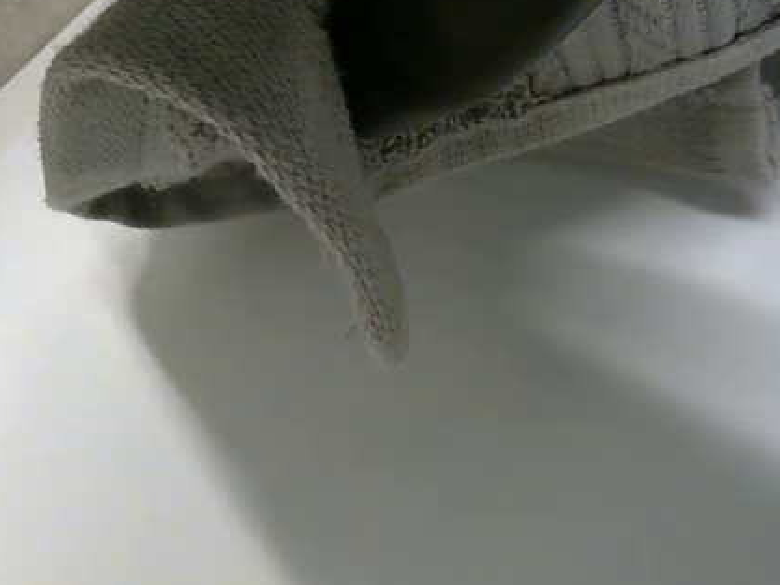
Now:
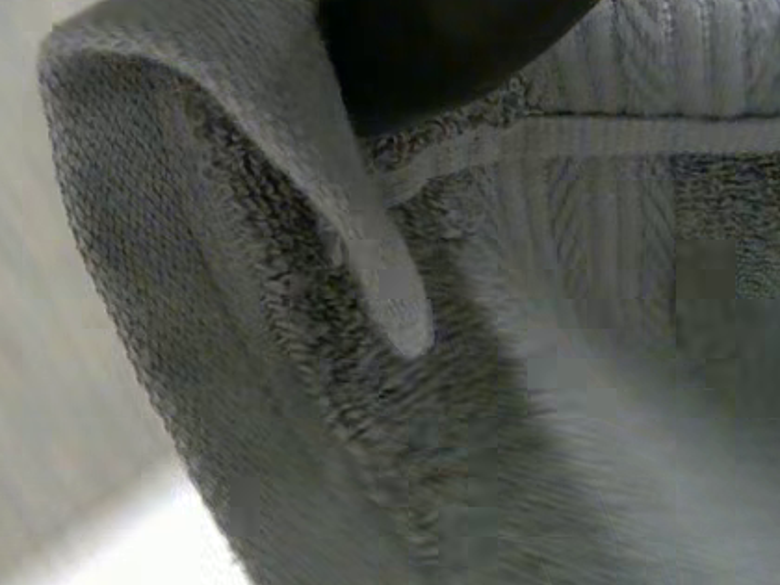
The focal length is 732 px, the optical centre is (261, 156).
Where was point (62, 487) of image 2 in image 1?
out of view
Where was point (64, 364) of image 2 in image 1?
out of view
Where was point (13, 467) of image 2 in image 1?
out of view
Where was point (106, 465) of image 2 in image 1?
out of view
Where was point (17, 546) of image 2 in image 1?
out of view
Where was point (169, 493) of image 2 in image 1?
out of view
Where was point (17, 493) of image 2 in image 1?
out of view
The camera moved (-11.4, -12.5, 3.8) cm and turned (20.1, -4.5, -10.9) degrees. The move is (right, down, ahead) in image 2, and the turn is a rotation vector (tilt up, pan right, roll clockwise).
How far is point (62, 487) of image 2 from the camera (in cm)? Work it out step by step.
Match in image 1: out of view, so can't triangulate
Depth ≈ 53.2 cm
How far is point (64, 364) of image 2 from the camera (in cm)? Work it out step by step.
Match in image 1: out of view, so can't triangulate
Depth ≈ 53.4 cm
